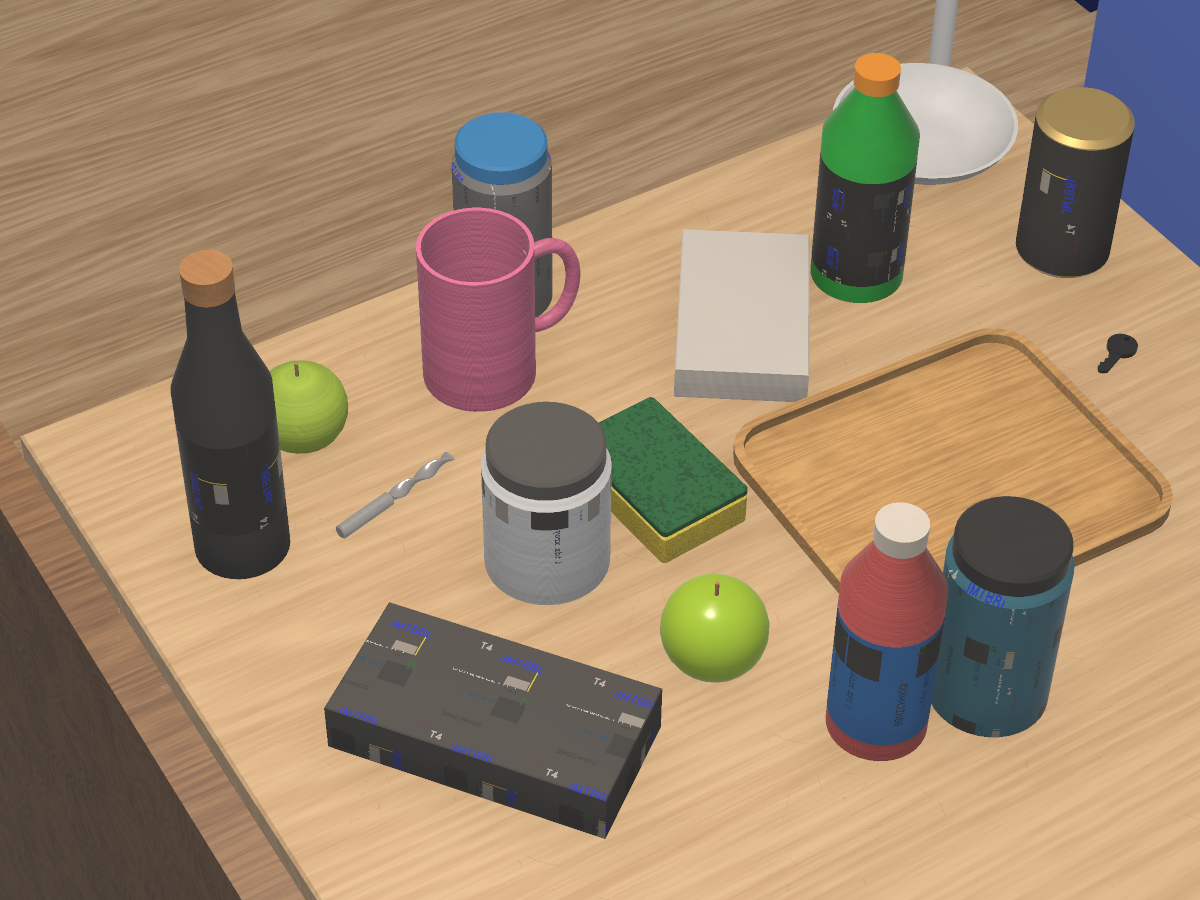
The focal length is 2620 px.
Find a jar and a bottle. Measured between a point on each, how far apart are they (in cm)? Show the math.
Jar: at (546, 503), depth ≈ 154.2 cm
Bottle: at (887, 639), depth ≈ 144.9 cm
Offset in the image plane ≈ 20.4 cm
Depth offset = 154.2 − 144.9 = 9.3 cm
Total distance = √(offset in the image plane² + depth offset²) = √(20.4² + 9.3²) = 22.4 cm
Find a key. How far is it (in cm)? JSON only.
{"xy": [1118, 351], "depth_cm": 176.7}
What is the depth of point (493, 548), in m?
1.59
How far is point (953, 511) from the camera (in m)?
1.66
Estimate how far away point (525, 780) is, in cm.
147.5
